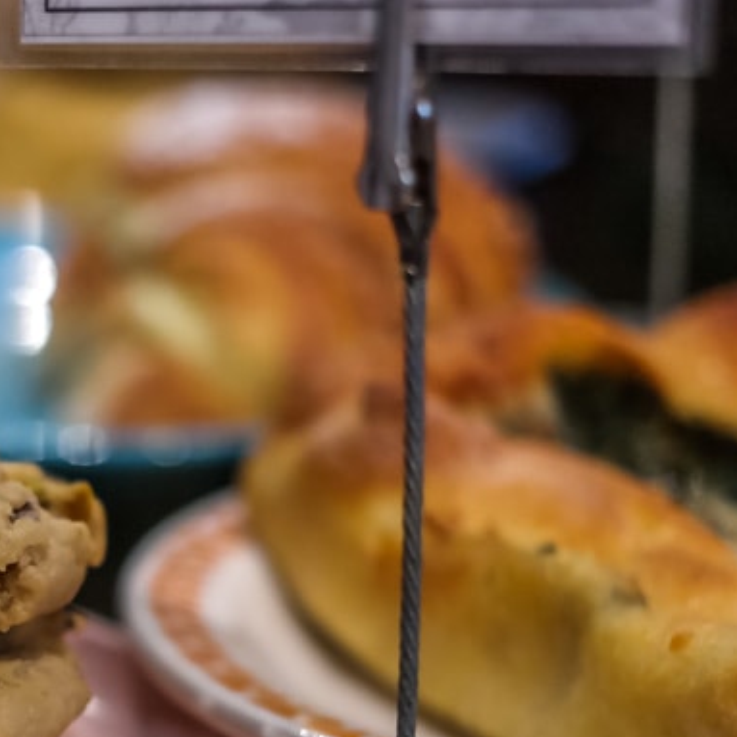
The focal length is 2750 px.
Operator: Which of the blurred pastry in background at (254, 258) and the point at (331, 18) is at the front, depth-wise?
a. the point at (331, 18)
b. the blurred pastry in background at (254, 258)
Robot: a
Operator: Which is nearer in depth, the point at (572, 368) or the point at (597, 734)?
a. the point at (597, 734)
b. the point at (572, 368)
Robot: a
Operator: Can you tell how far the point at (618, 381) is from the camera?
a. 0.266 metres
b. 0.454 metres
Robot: b
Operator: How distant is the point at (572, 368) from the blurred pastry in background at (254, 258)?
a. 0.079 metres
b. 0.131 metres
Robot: b
